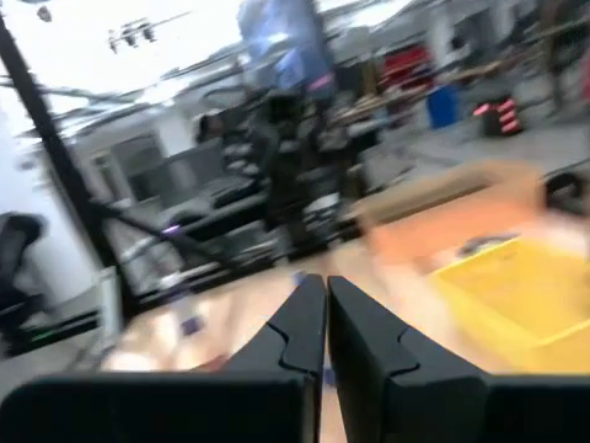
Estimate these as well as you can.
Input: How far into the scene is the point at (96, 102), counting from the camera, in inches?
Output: 163.5 inches.
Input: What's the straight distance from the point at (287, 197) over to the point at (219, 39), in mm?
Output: 4030 millimetres.
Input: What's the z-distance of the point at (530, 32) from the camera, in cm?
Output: 458.0 centimetres.
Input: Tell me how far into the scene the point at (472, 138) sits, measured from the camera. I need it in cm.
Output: 496.6 centimetres.
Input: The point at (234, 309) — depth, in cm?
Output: 65.3 centimetres.
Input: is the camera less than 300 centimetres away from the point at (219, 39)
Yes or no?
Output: No.
